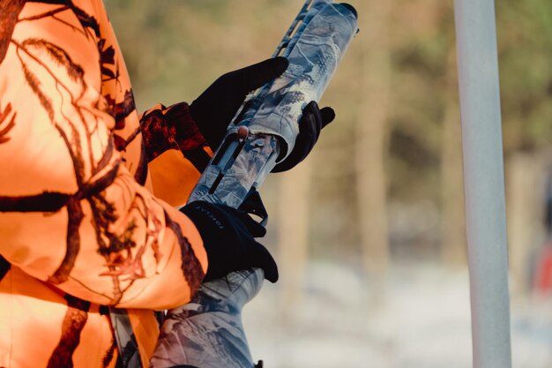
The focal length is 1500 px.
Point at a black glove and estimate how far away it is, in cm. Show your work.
Location: (231, 97)
Endpoints: (197, 127), (280, 56)
Apparent size = √((280 − 197)² + (127 − 56)²) = 109 px
True size ≈ 14.0 cm
Distance = focal length × true size / apparent size = 1500 × 14.0 / 109 = 192.7 cm
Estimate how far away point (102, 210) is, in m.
1.750
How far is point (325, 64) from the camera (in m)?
1.911
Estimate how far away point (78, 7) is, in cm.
176.3
